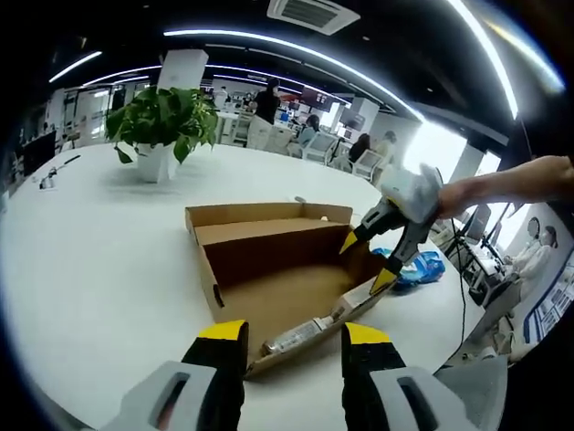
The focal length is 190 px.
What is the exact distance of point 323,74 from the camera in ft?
13.821

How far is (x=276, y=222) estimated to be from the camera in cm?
40.6

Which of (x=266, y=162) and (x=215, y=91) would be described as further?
(x=215, y=91)

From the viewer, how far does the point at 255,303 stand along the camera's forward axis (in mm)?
263

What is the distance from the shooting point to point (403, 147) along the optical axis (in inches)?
168.24

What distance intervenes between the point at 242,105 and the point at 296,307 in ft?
19.016

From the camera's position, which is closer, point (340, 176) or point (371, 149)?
point (340, 176)

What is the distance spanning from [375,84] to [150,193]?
15.172 feet

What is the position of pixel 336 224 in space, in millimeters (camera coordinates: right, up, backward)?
(98, -17, -373)

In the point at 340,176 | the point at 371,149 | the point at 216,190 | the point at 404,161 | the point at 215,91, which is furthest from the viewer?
the point at 215,91

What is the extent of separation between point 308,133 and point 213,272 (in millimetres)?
2666

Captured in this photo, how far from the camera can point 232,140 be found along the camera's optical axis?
2.837m

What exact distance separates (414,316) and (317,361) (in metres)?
0.268

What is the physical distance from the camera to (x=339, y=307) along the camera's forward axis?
246 mm

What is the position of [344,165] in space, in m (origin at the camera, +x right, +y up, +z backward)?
(0.964, 0.860, -3.100)

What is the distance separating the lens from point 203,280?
234 millimetres

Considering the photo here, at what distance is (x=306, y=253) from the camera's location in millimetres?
353

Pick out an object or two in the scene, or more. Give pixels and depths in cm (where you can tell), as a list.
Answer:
- potted plant (163,130): 37.4 cm
- smooth white table (95,271)
- blue packet (423,268): 41.8 cm
